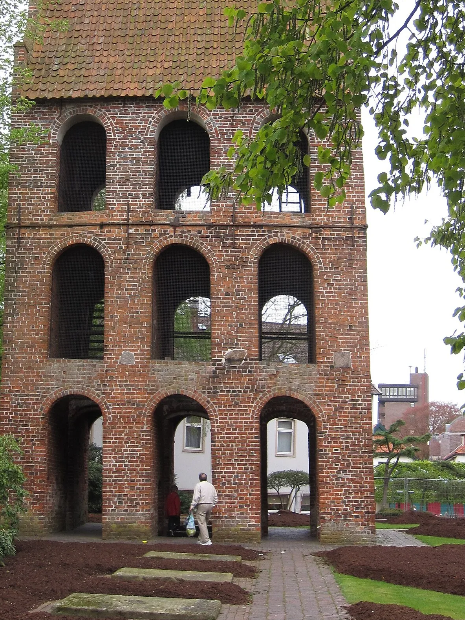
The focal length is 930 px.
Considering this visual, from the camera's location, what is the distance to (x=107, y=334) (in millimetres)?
20219

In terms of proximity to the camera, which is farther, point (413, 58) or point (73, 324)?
point (73, 324)

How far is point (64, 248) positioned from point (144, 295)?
2101 mm

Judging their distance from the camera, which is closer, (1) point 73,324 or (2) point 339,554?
(2) point 339,554

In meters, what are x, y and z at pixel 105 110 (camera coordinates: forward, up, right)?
(21.00, 4.57, -2.92)

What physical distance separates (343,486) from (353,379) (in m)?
2.22

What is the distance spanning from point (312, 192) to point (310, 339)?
12.6 ft

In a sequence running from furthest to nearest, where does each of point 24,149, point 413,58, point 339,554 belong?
point 24,149, point 339,554, point 413,58

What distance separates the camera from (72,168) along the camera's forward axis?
2293 cm

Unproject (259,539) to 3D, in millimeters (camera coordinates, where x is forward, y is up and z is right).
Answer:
(19855, -4719, 550)

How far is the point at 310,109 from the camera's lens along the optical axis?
6623 millimetres

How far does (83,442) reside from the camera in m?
23.9

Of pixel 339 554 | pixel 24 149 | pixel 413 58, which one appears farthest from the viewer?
pixel 24 149

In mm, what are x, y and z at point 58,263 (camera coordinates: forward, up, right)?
(21186, 1071, -3973)

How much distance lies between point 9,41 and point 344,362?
10146mm

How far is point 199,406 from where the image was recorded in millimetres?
22338

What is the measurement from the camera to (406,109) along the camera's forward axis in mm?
7266

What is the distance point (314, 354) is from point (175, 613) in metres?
11.4

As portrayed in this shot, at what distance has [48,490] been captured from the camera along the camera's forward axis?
20055 mm

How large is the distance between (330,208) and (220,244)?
106 inches

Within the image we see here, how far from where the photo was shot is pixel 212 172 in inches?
289

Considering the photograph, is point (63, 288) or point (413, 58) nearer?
point (413, 58)

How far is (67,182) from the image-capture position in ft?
73.7
